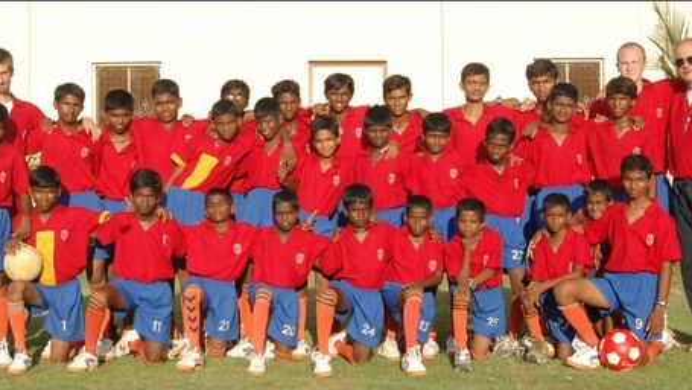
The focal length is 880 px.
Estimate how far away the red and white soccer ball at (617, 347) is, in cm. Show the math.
Edges: (598, 349), (643, 349)
Actual size: about 28.4 cm
Size in the image = 643 - 598 = 45 px
Depth = focal length * actual size / size in the image = 880 * 28.4 / 45 = 555.4 cm
